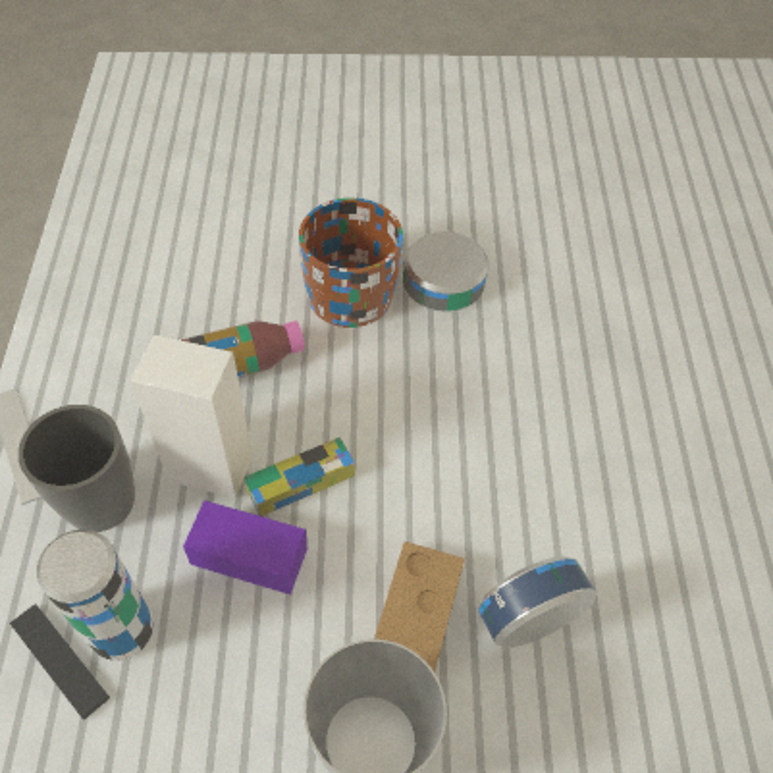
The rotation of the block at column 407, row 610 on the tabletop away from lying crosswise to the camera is 74°.
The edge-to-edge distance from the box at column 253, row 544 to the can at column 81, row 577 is 4.9 cm.
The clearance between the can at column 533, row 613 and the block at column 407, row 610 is 2.2 cm.
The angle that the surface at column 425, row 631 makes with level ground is 0°.
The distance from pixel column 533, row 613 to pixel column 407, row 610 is 10.3 cm.
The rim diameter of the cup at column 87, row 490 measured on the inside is 7.2 cm.
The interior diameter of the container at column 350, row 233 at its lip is 9.1 cm.
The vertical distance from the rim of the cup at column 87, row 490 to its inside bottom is 8.6 cm.
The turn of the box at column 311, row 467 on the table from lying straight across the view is 28°.
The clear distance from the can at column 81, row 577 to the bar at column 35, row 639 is 1.2 cm.
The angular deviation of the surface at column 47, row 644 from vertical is 90°.
